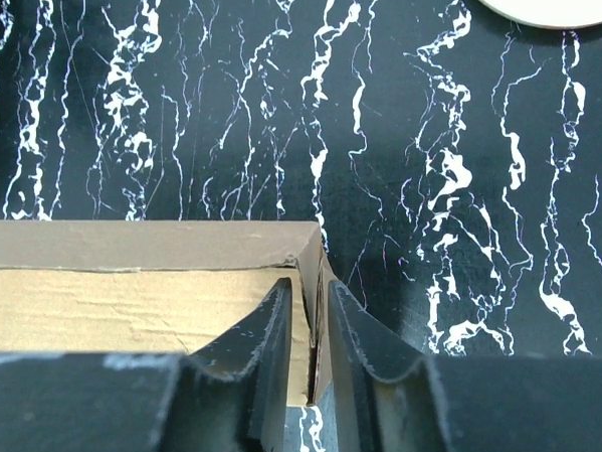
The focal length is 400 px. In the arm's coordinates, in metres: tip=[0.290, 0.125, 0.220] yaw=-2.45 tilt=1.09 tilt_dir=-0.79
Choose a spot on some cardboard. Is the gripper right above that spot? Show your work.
Cardboard: at (75, 286)
Going straight down, the gripper lands at: (313, 291)
Error right in the image: about -0.113 m
Error up in the image: about 0.004 m
Image right, in the arm's axes = (cos(yaw), sin(yaw)) = (cos(-2.45), sin(-2.45)) = (-0.770, -0.638)
Image up, in the arm's axes = (-sin(yaw), cos(yaw)) = (0.638, -0.770)
Move = error right * image right + error up * image up = -0.113 * (-0.770, -0.638) + 0.004 * (0.638, -0.770) = (0.090, 0.069) m
Target = tip + move = (0.290, 0.125) + (0.090, 0.069) = (0.380, 0.194) m
Length of the move = sqrt(0.090^2 + 0.069^2) = 0.113 m
Lined up (within 0.02 m)? 0.113 >= 0.02, so no
